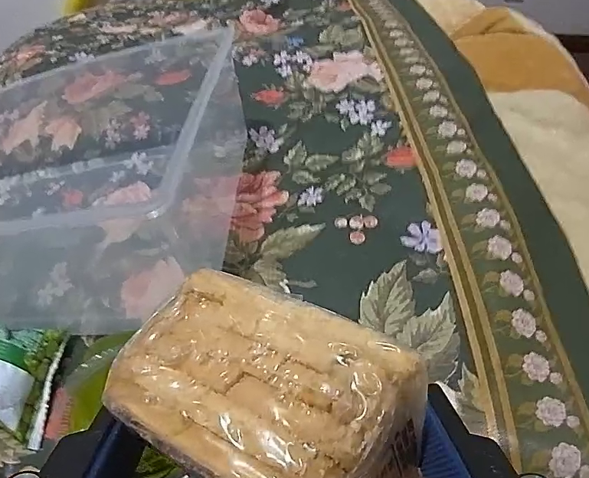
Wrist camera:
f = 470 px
Query: What's the camera depth reading for pixel x=571, y=308? Give it in millimeters.
Result: 162
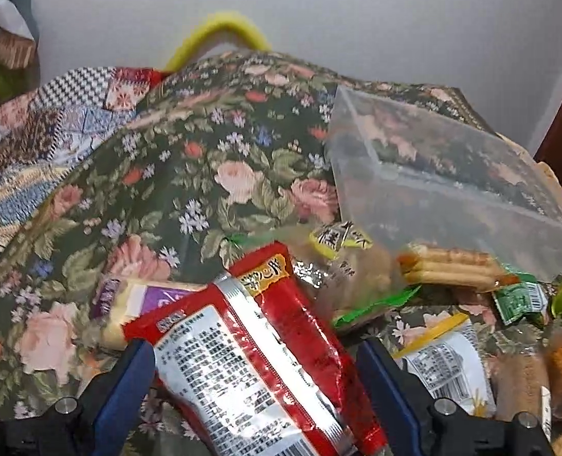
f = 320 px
Query: What's the camera depth reading for pixel x=97, y=437? Give it in millimeters.
Result: 54
